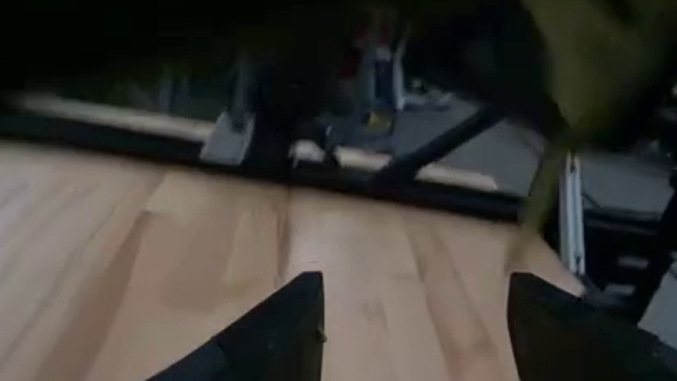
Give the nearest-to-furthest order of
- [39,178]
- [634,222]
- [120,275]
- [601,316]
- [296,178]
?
[601,316], [120,275], [39,178], [296,178], [634,222]

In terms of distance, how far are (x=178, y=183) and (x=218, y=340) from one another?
1.861 ft

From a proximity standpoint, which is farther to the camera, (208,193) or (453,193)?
(453,193)

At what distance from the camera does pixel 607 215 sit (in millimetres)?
750

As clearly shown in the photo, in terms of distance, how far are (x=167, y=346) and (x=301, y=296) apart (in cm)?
31.6

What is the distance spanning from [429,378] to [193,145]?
43.6 cm

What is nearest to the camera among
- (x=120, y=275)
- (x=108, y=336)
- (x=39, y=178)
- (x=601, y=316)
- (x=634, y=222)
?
(x=601, y=316)

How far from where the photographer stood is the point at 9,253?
0.440 m

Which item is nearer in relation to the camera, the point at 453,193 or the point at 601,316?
the point at 601,316

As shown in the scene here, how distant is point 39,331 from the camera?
36.6 centimetres

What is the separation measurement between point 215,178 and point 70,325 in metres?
0.299

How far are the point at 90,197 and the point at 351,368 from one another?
12.83 inches

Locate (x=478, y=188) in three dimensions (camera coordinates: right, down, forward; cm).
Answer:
(19.9, -0.2, 75.7)

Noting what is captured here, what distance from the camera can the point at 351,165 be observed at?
2.374ft

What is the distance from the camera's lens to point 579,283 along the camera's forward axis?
58.6 centimetres

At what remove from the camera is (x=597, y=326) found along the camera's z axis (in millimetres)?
76

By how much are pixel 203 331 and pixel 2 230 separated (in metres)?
0.209

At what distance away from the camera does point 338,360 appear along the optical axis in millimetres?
394

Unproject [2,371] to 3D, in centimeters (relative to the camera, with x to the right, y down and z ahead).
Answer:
(-20.0, 10.8, 33.0)

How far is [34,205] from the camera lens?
1.689 ft

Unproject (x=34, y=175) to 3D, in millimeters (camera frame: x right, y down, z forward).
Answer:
(-308, -15, 567)

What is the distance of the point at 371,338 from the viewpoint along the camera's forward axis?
42.5 centimetres

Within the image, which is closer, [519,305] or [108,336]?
[519,305]
